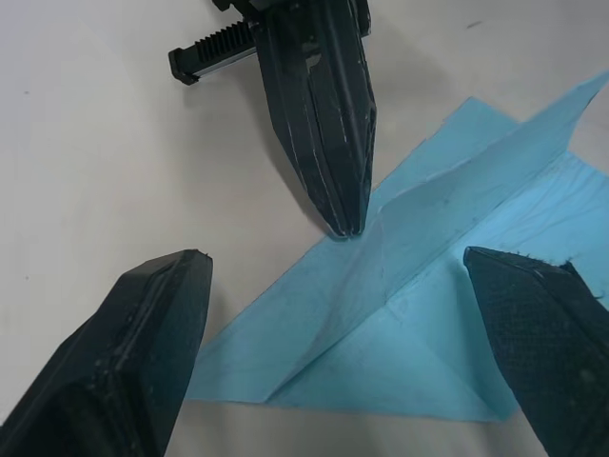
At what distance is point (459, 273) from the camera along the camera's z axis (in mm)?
110

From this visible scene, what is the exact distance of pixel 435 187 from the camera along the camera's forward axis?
115 mm

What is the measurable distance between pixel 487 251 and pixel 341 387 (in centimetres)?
5.3

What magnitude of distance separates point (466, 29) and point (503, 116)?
0.049 m

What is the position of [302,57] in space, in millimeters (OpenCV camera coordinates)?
(-1, -50, 110)

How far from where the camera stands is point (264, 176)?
0.138 m

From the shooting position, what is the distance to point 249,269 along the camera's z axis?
0.123 meters

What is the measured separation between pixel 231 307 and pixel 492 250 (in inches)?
3.03

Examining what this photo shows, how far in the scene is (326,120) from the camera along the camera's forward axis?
10.8 cm

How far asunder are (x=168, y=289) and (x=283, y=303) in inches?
1.95

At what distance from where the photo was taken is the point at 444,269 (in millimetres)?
112

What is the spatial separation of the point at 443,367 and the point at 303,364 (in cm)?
3.8

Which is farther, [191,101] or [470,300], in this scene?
[191,101]

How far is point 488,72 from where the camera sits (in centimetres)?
14.3

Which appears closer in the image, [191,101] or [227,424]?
[227,424]

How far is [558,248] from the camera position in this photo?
111mm

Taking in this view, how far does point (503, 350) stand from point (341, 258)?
0.052 meters

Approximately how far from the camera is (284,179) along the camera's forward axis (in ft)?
0.444

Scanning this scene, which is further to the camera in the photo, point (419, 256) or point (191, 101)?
point (191, 101)

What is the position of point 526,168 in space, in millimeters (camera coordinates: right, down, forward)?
(71, -19, 119)

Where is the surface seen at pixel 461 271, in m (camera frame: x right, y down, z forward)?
(0.046, 0.013, 0.110)
